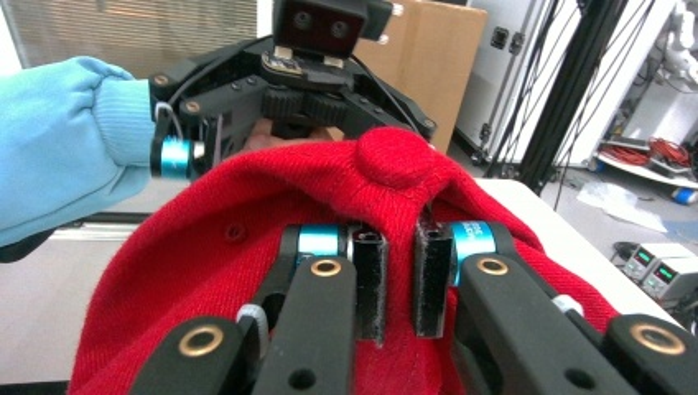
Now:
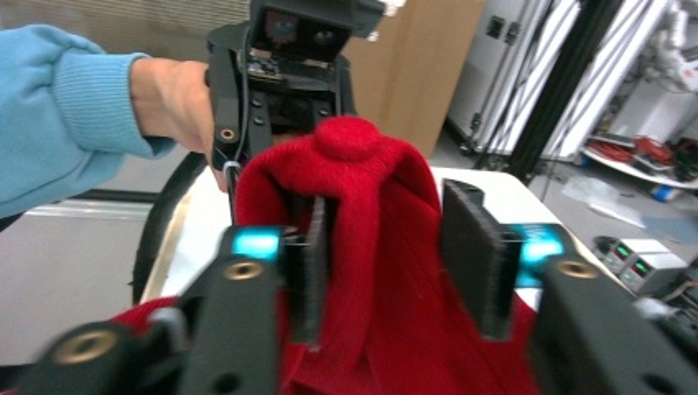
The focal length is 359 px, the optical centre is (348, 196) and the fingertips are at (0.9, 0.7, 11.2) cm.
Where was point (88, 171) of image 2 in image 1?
[120, 185]
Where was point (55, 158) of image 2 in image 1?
[92, 173]
